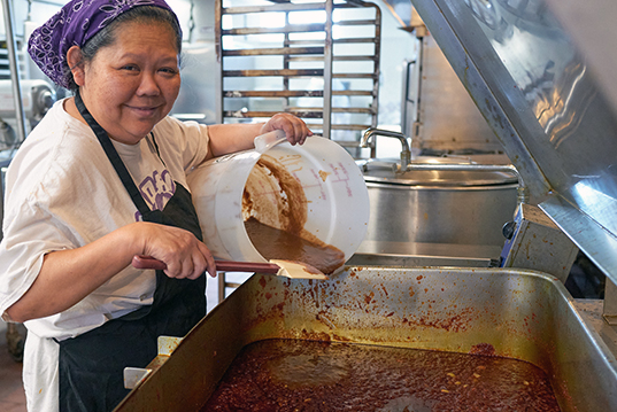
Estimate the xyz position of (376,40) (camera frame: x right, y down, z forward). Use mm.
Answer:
(376, -931, 3649)

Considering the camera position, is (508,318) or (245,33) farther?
(245,33)

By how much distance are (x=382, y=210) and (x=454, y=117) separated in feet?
8.03

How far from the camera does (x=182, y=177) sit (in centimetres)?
157

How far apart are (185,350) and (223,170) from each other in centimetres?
55

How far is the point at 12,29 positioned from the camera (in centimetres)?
322

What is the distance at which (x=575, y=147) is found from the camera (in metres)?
0.96

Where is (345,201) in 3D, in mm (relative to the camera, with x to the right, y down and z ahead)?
(92, -11, 1626)

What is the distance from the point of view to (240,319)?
4.82ft

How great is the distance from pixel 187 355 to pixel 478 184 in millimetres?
1445

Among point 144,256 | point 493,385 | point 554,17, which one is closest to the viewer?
point 554,17

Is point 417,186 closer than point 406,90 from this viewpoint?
Yes

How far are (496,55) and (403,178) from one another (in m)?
1.17

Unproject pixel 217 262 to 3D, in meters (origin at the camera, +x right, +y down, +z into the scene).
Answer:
(-0.19, 0.12, 1.29)

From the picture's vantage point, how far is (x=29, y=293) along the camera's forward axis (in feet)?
3.73

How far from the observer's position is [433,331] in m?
1.54

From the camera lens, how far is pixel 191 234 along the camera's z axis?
1.14 meters

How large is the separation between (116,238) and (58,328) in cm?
35

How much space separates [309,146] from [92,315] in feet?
2.26

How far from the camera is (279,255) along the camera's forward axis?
1.54 m

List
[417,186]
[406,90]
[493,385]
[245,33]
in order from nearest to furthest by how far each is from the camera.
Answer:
[493,385] < [417,186] < [245,33] < [406,90]

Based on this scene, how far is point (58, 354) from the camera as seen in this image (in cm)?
137

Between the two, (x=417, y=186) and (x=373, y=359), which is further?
(x=417, y=186)
